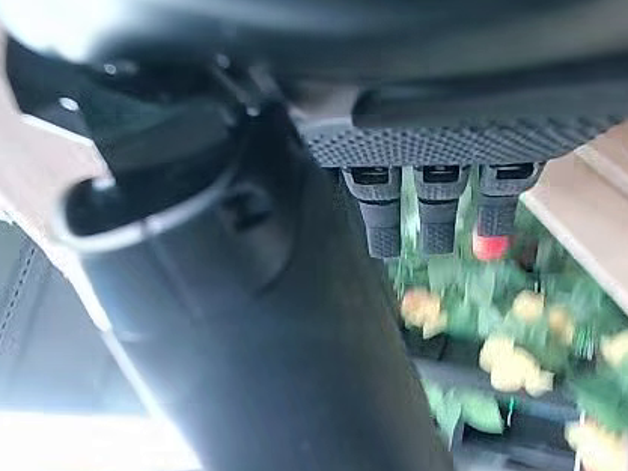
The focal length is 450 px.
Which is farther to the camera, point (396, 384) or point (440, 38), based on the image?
point (396, 384)

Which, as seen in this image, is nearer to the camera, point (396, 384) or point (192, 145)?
point (192, 145)

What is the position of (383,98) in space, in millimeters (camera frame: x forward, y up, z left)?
(60, 17, -9)

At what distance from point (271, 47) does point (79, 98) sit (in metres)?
0.02

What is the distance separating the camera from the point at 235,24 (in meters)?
0.05

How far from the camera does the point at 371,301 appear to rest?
0.07m

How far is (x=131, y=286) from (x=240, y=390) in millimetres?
20

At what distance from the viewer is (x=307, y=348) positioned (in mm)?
64

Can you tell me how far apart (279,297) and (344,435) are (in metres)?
0.03

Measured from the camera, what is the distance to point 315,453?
7.1 cm

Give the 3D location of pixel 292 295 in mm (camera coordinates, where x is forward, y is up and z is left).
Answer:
(62, -8, 3)

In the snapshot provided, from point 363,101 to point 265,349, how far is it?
0.117 feet

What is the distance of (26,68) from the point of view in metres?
0.06

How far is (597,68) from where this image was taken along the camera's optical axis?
0.05m

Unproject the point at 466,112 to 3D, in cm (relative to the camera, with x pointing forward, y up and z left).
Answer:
(5.9, 1.6, -2.0)

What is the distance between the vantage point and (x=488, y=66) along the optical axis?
0.05m

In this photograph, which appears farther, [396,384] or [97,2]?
[396,384]

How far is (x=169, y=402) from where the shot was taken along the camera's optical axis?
0.06m

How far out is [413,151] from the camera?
80 mm

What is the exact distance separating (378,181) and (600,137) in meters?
0.34
